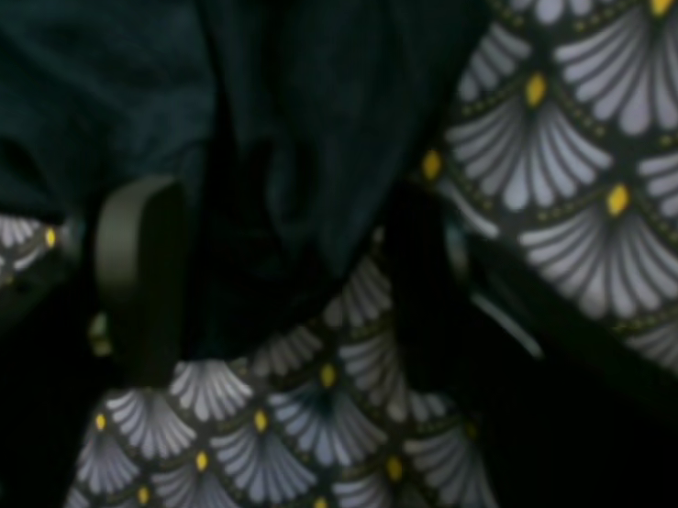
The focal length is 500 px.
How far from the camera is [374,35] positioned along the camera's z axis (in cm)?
10.8

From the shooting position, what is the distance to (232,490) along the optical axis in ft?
0.486

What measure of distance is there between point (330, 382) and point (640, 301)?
0.074 m

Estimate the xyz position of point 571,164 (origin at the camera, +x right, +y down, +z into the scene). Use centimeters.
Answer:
(5.0, -2.0, 11.6)

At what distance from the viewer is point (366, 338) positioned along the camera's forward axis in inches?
5.19

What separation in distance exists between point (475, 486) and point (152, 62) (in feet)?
0.437

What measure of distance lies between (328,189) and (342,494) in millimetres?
86

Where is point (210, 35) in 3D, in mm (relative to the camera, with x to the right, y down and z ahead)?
(-30, -51, 115)

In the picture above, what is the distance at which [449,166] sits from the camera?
0.117 m

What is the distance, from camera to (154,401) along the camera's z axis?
152 mm

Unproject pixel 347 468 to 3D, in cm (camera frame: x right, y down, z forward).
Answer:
(0.2, 5.8, 13.9)

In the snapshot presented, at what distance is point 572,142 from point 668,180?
0.066 ft

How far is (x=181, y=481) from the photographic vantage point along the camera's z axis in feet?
0.499

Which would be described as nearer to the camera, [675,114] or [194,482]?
[675,114]

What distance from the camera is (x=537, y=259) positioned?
12.0 cm

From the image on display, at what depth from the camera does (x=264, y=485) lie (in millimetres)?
146

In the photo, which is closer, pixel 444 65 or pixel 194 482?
pixel 444 65

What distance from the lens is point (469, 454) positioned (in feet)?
0.427

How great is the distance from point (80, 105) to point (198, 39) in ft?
0.130

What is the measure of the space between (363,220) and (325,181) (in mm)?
12
